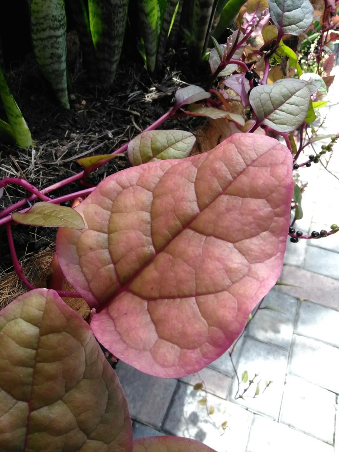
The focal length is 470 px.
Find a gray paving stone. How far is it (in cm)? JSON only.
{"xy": [265, 371], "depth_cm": 88.7}
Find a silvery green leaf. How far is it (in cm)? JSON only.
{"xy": [281, 103], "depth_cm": 42.3}
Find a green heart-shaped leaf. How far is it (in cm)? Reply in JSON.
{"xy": [49, 216], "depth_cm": 33.7}
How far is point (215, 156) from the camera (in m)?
0.320
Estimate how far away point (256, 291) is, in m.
0.284
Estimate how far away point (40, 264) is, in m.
0.462
